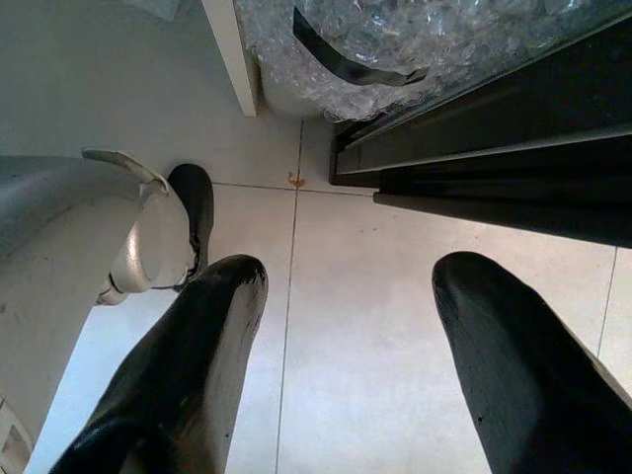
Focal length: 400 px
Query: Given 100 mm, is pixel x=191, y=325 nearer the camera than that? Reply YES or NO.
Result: YES
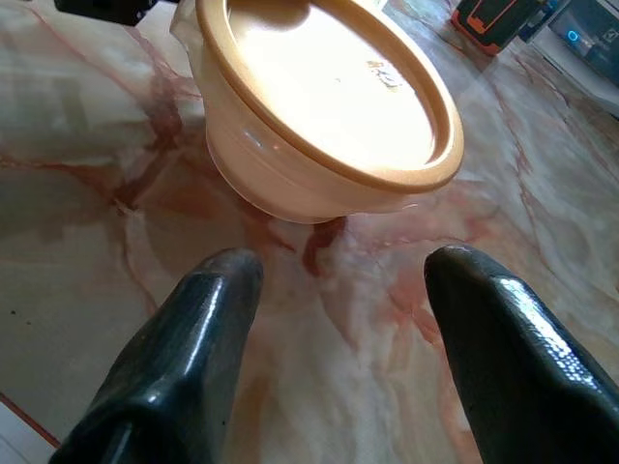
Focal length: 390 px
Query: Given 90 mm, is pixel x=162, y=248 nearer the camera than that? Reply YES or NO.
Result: NO
